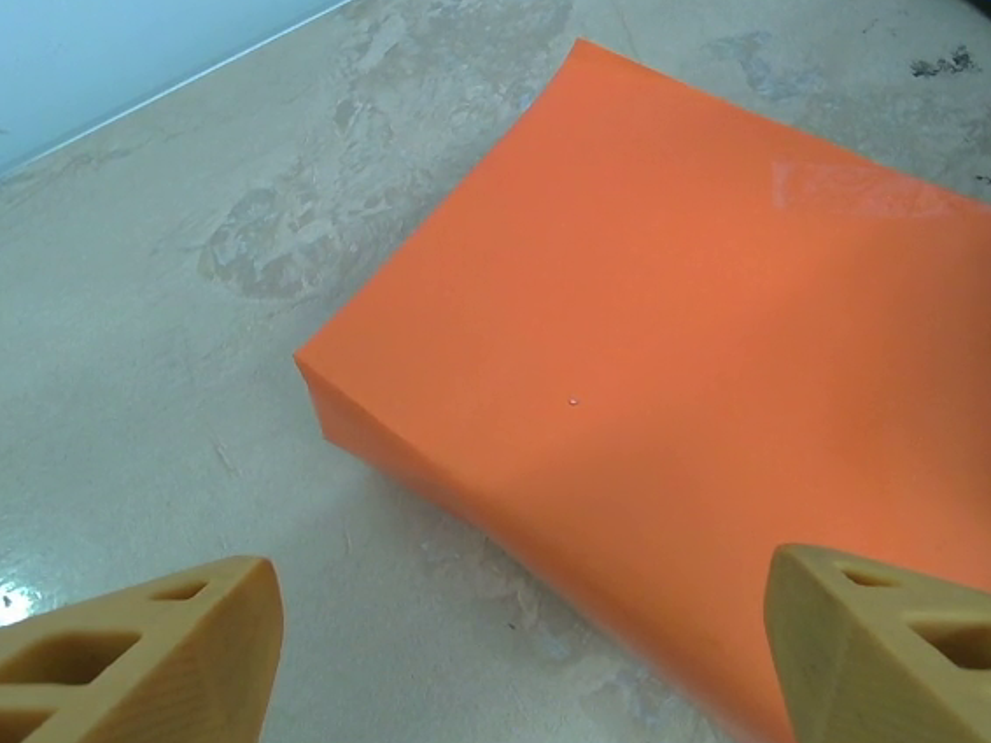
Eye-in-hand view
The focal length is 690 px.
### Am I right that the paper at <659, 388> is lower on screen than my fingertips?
No

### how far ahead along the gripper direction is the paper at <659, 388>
Around 8.1 cm

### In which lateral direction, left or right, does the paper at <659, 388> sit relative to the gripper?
Right

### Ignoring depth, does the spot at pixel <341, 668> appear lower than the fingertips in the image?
Yes

